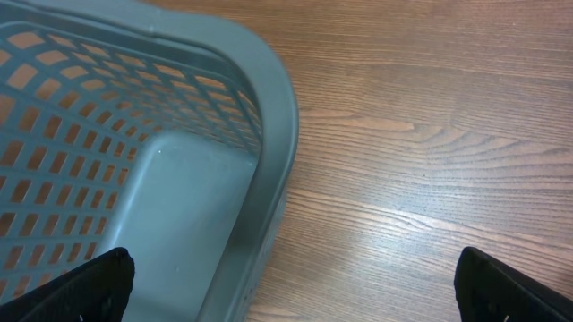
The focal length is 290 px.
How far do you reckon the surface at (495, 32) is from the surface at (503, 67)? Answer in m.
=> ~0.055 meters
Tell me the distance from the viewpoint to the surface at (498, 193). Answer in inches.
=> ~14.5 inches
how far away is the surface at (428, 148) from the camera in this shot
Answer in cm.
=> ~39.5 centimeters
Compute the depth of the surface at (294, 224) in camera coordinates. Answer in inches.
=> ~16.0 inches
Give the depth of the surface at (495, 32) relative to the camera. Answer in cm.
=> ~41.0 centimeters
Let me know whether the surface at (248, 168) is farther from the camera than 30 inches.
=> no
